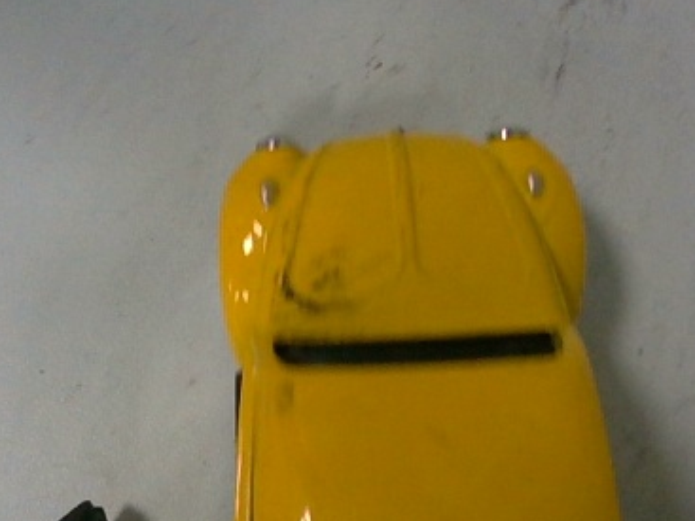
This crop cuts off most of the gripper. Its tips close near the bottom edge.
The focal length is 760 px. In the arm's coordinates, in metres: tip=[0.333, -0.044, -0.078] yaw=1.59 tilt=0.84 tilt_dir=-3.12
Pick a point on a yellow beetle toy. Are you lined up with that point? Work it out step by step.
Yellow beetle toy: pixel (425, 506)
Where the gripper would land if it went straight down: (385, 511)
Error right in the image ≈ 0.002 m
Error up in the image ≈ -0.001 m
Image right, in the arm's axes = (cos(yaw), sin(yaw)) = (cos(1.59), sin(1.59)) = (-0.019, 1.000)
Image up, in the arm's axes = (-sin(yaw), cos(yaw)) = (-1.000, -0.019)
Move = error right * image right + error up * image up = 0.002 * (-0.019, 1.000) + (-0.001) * (-1.000, -0.019) = (0.001, 0.002) m
New position = tip + move = (0.333, -0.044) + (0.001, 0.002) = (0.334, -0.042) m
Distance to move = sqrt(0.001^2 + 0.002^2) = 0.002 m
Lined up (within 0.02 m)? 0.002 < 0.02, so yes
